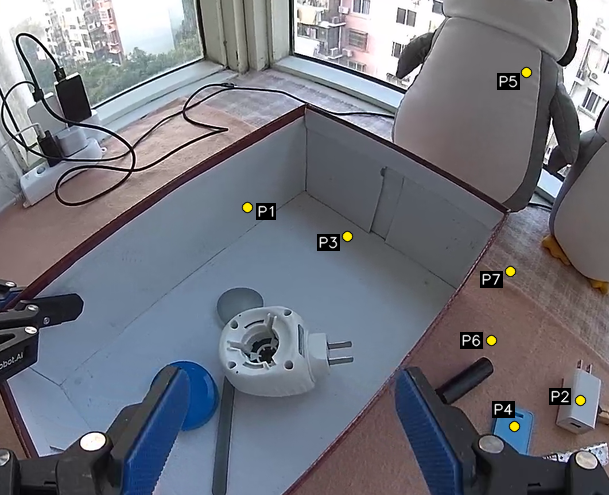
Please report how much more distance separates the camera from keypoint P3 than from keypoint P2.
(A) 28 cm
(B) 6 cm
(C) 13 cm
(C) 13 cm
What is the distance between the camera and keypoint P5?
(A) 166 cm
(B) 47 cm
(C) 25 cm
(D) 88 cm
(C) 25 cm
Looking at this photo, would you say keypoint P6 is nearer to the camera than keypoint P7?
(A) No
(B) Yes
(B) Yes
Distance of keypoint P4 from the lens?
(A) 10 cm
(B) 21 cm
(B) 21 cm
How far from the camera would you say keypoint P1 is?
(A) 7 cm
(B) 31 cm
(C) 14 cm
(B) 31 cm
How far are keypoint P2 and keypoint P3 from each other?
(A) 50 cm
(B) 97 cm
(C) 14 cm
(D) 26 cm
(D) 26 cm
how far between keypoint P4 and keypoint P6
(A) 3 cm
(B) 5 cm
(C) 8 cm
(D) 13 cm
(C) 8 cm
